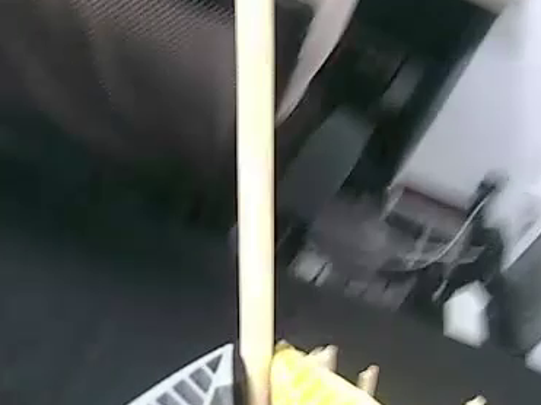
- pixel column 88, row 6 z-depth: 56.1cm
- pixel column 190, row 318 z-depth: 50.4cm
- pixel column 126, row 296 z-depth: 49.9cm
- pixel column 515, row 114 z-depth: 164.2cm
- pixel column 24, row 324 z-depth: 45.3cm
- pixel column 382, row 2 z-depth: 146.1cm
